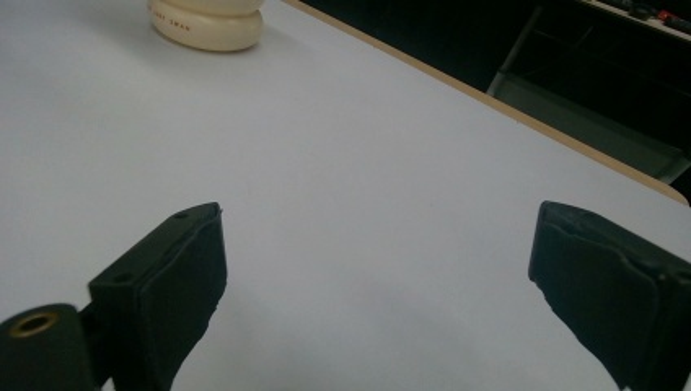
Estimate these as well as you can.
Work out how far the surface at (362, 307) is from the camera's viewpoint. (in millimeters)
168 mm or so.
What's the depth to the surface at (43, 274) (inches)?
5.5 in or so.
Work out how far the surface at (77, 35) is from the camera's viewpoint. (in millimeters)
284 mm, roughly.
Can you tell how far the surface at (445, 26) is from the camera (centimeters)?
I'd say 156.7 cm.
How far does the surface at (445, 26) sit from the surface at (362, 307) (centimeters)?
It's about 167.1 cm.
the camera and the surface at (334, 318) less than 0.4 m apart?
Yes
